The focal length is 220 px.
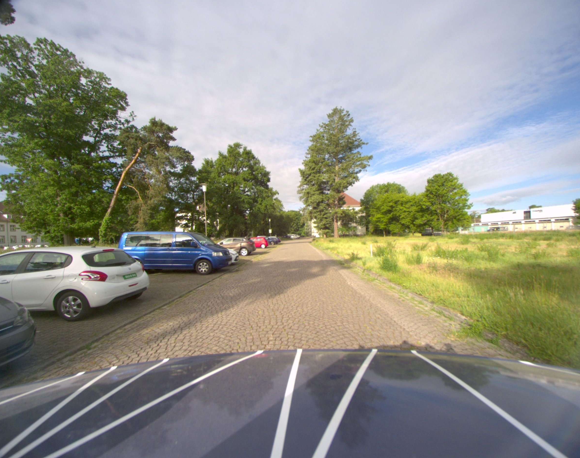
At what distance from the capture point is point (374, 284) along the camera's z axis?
291 inches

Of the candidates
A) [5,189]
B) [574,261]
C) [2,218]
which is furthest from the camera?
[2,218]

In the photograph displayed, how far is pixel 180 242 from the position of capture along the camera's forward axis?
11.0 meters

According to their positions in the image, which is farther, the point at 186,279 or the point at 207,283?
the point at 186,279

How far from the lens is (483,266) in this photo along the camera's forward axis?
338 inches

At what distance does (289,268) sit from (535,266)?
9766 millimetres

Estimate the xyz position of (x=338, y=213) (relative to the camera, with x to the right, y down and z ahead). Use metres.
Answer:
(10.06, -3.14, 45.18)

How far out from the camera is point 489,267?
8.31 metres

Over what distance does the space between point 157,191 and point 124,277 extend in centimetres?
3579

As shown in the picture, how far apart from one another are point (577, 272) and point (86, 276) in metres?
13.8

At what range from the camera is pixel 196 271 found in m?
9.78

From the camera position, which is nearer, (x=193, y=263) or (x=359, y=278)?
(x=359, y=278)

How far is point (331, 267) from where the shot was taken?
446 inches

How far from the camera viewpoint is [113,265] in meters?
5.71

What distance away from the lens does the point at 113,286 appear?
197 inches

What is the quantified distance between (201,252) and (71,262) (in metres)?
5.03

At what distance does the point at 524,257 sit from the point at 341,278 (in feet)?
31.1

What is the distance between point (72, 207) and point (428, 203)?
52623 millimetres

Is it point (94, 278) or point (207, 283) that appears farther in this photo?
point (207, 283)

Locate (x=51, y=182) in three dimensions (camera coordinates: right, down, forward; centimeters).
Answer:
(-3066, -597, 3055)

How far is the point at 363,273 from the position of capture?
9.07 meters

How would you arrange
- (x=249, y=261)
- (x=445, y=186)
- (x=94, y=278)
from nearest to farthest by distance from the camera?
(x=94, y=278) < (x=249, y=261) < (x=445, y=186)

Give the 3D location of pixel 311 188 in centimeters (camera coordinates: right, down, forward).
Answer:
(520, -920, 5086)
